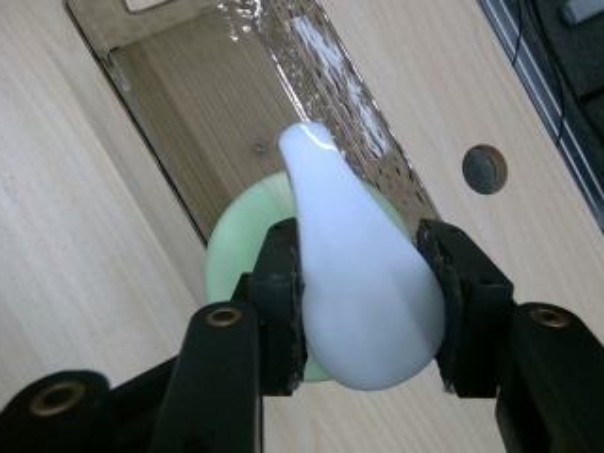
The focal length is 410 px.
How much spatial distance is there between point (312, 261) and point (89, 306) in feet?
0.960

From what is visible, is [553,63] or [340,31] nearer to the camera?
[340,31]

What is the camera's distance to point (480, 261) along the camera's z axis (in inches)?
3.24

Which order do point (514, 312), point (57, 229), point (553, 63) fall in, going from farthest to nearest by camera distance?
1. point (553, 63)
2. point (57, 229)
3. point (514, 312)

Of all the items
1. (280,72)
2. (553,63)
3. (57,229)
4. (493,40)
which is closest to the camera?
(57,229)

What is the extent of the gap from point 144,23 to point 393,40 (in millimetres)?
218

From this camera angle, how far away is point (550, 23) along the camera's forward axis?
1.134m

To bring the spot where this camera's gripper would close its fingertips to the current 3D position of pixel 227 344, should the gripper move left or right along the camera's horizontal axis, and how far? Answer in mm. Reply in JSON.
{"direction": "left", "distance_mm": 27}

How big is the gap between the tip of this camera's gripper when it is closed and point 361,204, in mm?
20

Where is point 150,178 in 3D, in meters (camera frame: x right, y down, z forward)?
(-0.122, -0.039, 0.340)

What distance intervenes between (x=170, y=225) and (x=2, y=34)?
0.197m

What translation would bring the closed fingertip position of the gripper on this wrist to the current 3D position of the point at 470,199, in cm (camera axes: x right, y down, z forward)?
(14.5, -3.2, 26.8)

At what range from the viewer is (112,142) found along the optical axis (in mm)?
339

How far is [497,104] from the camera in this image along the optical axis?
39.3 centimetres

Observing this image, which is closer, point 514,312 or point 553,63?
point 514,312

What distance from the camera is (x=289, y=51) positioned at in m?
0.365

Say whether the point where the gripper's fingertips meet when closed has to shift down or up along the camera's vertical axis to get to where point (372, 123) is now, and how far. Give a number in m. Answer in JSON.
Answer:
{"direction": "up", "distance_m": 0.084}

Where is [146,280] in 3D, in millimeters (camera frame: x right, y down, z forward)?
(-123, 43, 333)

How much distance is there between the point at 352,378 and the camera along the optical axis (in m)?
0.086

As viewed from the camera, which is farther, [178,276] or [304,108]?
[304,108]

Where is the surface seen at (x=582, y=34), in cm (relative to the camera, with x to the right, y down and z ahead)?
(82.2, -56.3, 114.3)

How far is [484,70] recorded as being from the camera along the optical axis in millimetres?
394

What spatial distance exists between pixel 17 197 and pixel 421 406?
37.1cm

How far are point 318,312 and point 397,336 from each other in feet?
0.057

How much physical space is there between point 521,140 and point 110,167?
1.239 feet

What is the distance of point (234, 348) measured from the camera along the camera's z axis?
0.063 m

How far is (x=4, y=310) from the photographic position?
1.043 feet
